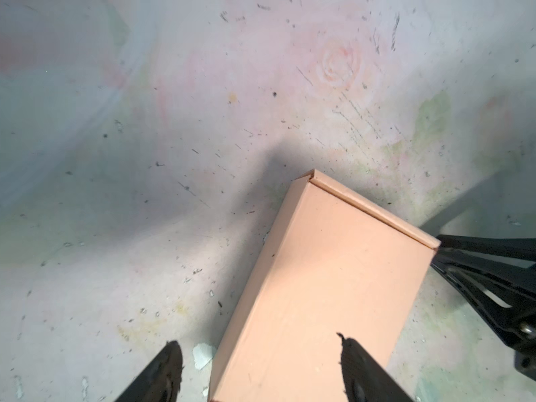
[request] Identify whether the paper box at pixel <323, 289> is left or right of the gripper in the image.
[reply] right
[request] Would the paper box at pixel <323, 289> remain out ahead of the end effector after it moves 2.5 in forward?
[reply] No.
